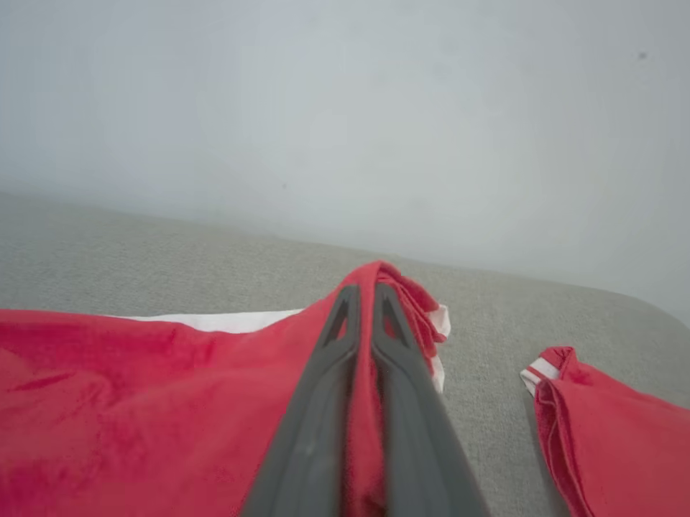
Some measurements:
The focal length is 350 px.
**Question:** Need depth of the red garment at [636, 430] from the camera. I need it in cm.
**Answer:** 17.8 cm.

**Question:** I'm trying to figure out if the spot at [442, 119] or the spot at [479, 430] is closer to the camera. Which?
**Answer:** The spot at [479, 430].

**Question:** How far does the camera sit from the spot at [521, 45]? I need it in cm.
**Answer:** 36.2 cm.

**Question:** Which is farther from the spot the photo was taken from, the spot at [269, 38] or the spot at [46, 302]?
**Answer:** The spot at [269, 38].

